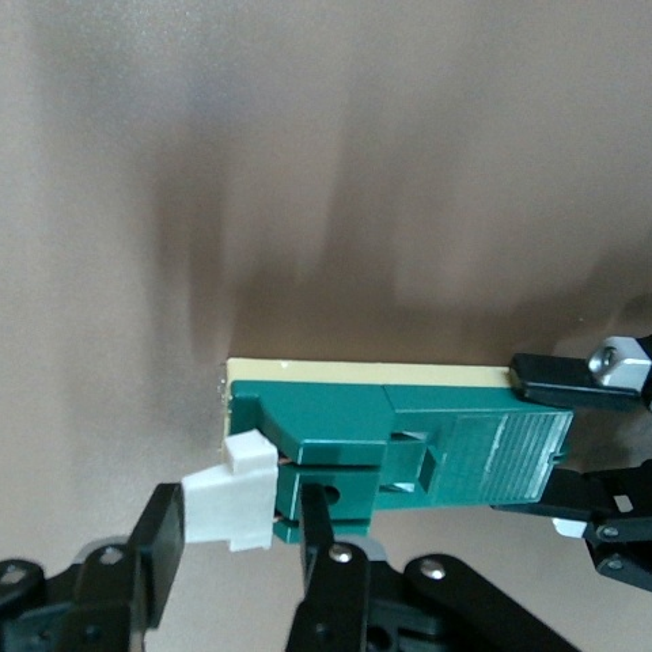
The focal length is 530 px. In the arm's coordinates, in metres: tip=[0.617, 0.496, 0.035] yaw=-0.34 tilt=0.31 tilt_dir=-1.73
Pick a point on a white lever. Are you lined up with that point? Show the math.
White lever: at (228, 504)
Going straight down, the gripper lands at: (240, 519)
Offset right in the image ≈ -0.003 m
Offset up in the image ≈ 0.016 m
Image right, in the arm's axes = (cos(yaw), sin(yaw)) = (cos(-0.34), sin(-0.34)) = (0.943, -0.333)
Image up, in the arm's axes = (-sin(yaw), cos(yaw)) = (0.333, 0.943)
Move = offset right × image right + offset up × image up = -0.003 × (0.943, -0.333) + 0.016 × (0.333, 0.943) = (0.002, 0.016) m
New position = tip + move = (0.617, 0.496) + (0.002, 0.016) = (0.619, 0.512) m
Distance to move = √(0.002² + 0.016²) = 0.016 m
Lined up (within 0.02 m)? 0.016 < 0.02, so yes
